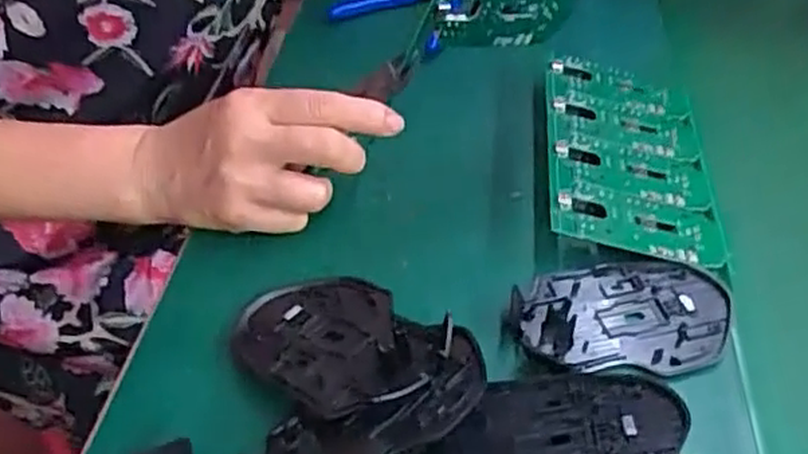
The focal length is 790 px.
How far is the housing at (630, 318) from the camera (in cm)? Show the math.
Edges: (506, 309), (730, 324)
Real size ≈ 11.5 cm
Size in the image = √((730 − 506)² + (324 − 309)²) = 225 px
Depth = focal length × real size ÷ size in the image = 790 × 11.5 ÷ 225 = 40.4 cm
